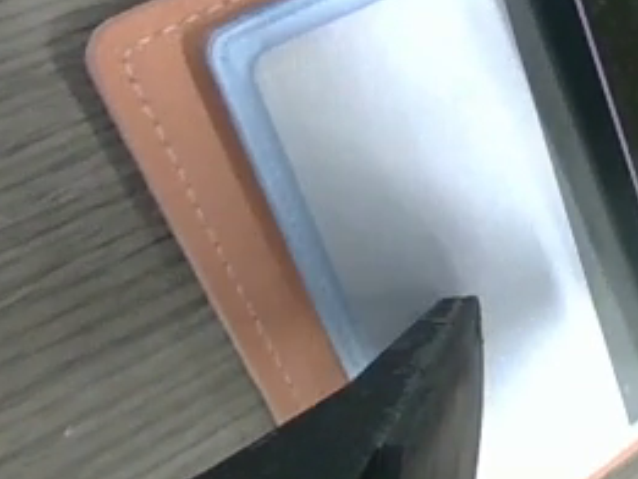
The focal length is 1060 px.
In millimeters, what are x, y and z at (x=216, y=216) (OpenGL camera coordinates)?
(-12, 3, -140)

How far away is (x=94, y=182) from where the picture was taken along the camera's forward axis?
0.457 feet

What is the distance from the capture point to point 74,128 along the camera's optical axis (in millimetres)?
136

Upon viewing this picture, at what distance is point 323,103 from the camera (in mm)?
139

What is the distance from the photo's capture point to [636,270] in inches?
6.58

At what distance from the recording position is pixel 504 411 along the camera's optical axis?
0.17m

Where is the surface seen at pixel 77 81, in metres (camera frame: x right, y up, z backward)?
(-0.027, 0.019, -0.135)

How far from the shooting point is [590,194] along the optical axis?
6.27 inches

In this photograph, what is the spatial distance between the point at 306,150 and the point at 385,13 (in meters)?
0.02

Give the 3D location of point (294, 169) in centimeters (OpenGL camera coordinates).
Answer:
(-0.2, 0.9, -14.1)

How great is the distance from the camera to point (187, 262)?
0.14 meters

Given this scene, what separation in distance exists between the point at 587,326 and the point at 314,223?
0.169 feet

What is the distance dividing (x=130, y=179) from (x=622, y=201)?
0.07m

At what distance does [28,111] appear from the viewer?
13.4cm

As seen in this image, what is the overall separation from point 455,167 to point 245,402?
44 mm

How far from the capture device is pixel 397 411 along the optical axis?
0.336 feet
